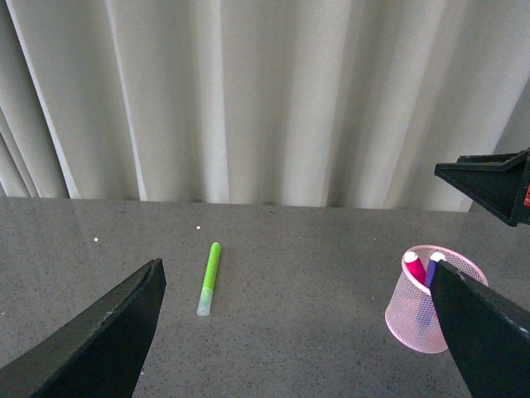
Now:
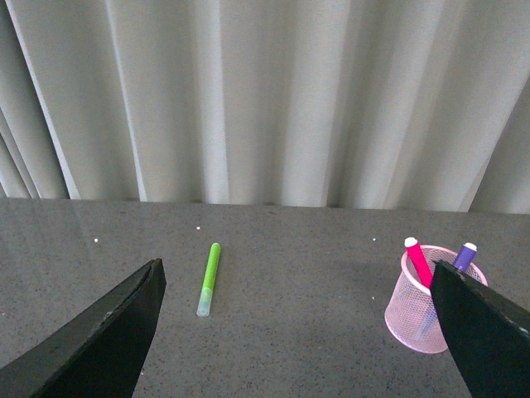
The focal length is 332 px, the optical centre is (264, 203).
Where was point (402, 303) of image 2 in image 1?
[403, 303]
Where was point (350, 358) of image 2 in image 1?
[351, 358]
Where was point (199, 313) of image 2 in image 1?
[199, 313]
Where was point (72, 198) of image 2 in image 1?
[72, 197]
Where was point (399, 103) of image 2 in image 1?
[400, 103]
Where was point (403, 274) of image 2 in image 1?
[404, 274]
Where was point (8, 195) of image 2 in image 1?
[8, 194]
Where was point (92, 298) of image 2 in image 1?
[92, 297]
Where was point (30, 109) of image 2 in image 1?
[30, 108]
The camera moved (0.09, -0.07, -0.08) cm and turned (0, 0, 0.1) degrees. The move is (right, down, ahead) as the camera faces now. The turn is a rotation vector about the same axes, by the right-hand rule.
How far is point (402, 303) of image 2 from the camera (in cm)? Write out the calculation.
Match in image 1: (403, 303)
Lens distortion: small
With the camera's turn undone = (403, 303) rotated by (0, 0, -0.1) degrees = (403, 303)
Shift in x = 403 - 402 = 1 px, too small to triangulate
Depth ≈ 38.1 cm
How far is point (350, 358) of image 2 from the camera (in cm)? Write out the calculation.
Match in image 1: (351, 358)
Lens distortion: small
With the camera's turn undone = (351, 358) rotated by (0, 0, -0.1) degrees = (351, 358)
Shift in x = 351 - 350 = 1 px, too small to triangulate
Depth ≈ 38.3 cm
